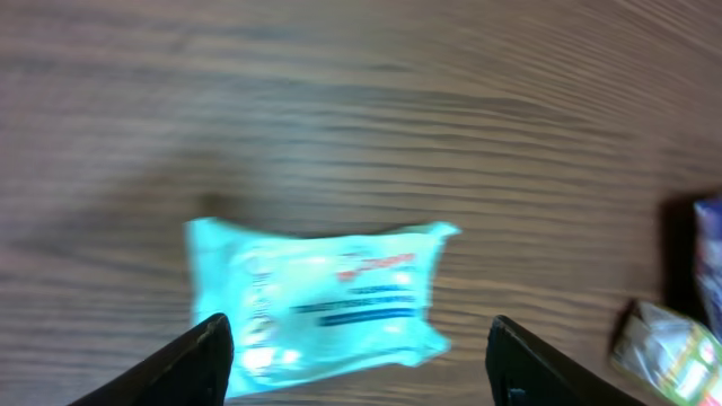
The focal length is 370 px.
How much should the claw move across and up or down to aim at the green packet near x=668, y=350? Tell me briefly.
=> Approximately 220 mm to the right and 132 mm down.
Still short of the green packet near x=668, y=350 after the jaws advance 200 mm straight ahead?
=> no
